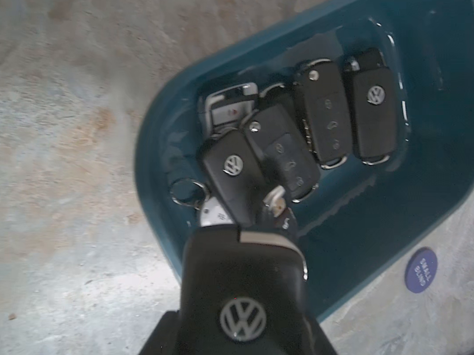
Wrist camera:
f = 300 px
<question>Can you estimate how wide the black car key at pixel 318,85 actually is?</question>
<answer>roughly 0.03 m</answer>
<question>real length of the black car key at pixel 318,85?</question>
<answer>roughly 0.07 m</answer>
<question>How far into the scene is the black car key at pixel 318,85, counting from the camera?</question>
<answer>roughly 0.19 m</answer>
